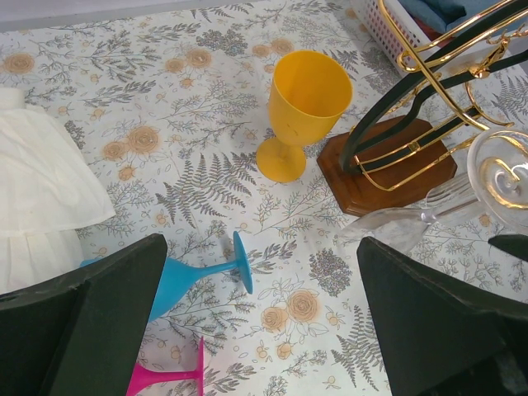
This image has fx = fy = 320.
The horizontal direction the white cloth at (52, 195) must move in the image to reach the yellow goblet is right.
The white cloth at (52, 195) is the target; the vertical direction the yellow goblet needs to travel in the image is down.
